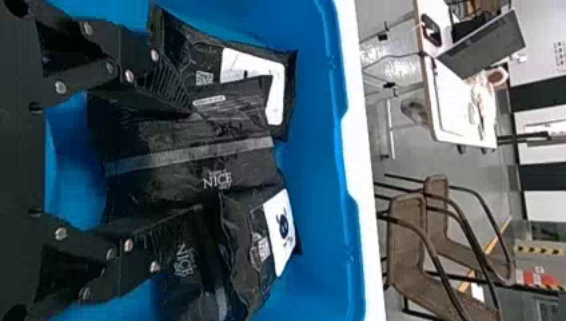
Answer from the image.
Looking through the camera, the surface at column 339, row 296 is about 27.1 cm away.
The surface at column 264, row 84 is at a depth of 24.9 cm.
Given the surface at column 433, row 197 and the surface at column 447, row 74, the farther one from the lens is the surface at column 433, row 197.
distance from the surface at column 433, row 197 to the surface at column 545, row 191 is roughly 678.8 cm
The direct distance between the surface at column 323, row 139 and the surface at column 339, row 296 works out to 14.9 cm.
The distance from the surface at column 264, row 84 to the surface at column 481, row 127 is 152.3 cm.
